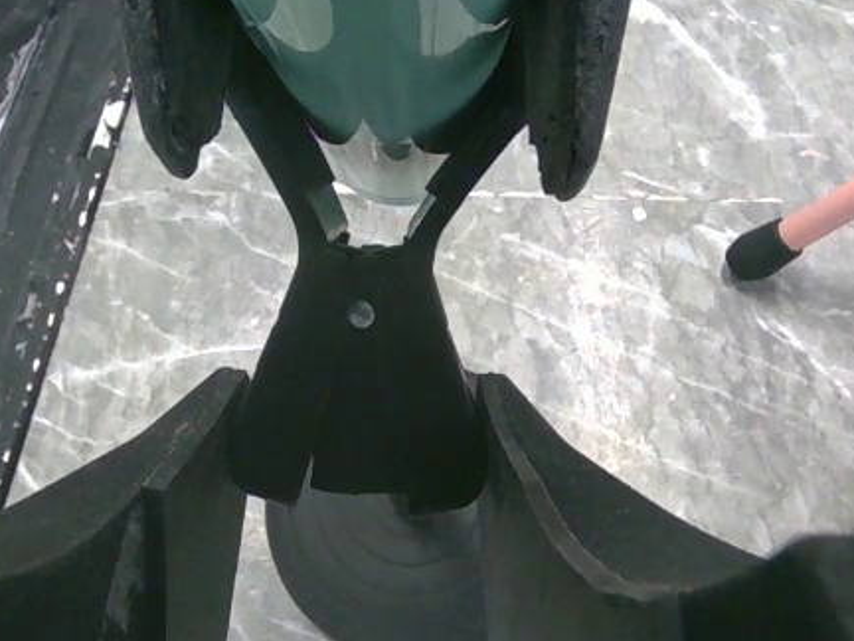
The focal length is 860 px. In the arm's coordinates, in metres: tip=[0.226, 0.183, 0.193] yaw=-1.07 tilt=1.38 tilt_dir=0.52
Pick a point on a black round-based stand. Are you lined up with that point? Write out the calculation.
Black round-based stand: pixel (380, 568)
Spot straight below the gripper: (360, 396)
Gap right in the picture ~ -0.024 m (measured parallel to the ground, though from here the point appears right of the landing spot)
Gap up in the picture ~ 0.006 m (measured parallel to the ground, though from here the point appears below the landing spot)
Picture right, in the arm's axes = (cos(yaw), sin(yaw)) = (cos(-1.07), sin(-1.07)) = (0.480, -0.877)
Picture up, in the arm's axes = (-sin(yaw), cos(yaw)) = (0.877, 0.480)
Move = gap right * picture right + gap up * picture up = -0.024 * (0.480, -0.877) + 0.006 * (0.877, 0.480) = (-0.006, 0.024) m
New position = tip + move = (0.226, 0.183) + (-0.006, 0.024) = (0.220, 0.207) m
Distance to move = sqrt((-0.006)**2 + 0.024**2) = 0.025 m
Lined up (within 0.02 m)? 0.025 >= 0.02, so no
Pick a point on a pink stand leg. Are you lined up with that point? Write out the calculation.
Pink stand leg: pixel (764, 244)
Spot straight below the gripper: (360, 396)
Gap right in the picture ~ 0.130 m
Gap up in the picture ~ 0.124 m
Picture right, in the arm's axes = (cos(yaw), sin(yaw)) = (cos(-1.07), sin(-1.07)) = (0.480, -0.877)
Picture up, in the arm's axes = (-sin(yaw), cos(yaw)) = (0.877, 0.480)
Move = gap right * picture right + gap up * picture up = 0.130 * (0.480, -0.877) + 0.124 * (0.877, 0.480) = (0.171, -0.054) m
New position = tip + move = (0.226, 0.183) + (0.171, -0.054) = (0.397, 0.129) m
Distance to move = sqrt(0.171**2 + (-0.054)**2) = 0.179 m
Lined up (within 0.02 m)? 0.179 >= 0.02, so no
